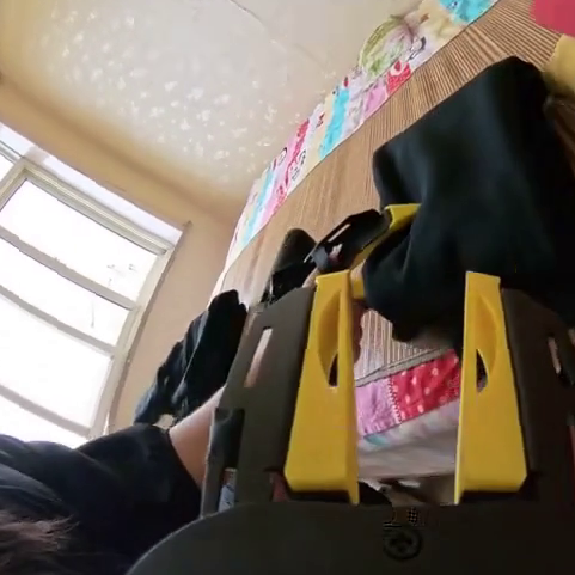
the surface at (335, 83) distance from lens (m)	1.68
depth reading for the surface at (181, 66) (m)	1.83
closer one (the surface at (421, 5), the surface at (256, 30))	surface at (421, 5)
the surface at (238, 240) depth estimate (m)	1.88
range to the surface at (352, 108) (m)	1.20
